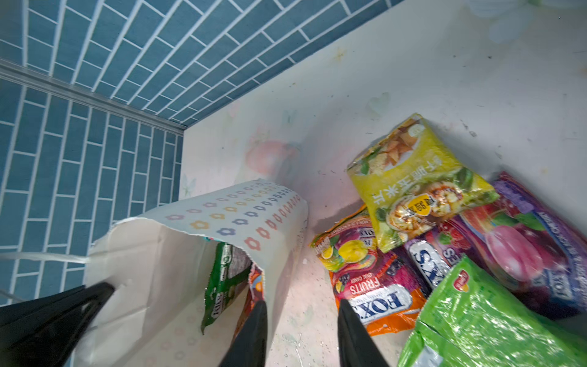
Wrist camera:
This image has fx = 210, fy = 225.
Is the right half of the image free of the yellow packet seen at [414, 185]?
No.
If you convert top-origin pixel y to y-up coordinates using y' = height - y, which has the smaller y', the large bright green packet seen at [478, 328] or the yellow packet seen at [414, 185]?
The large bright green packet.
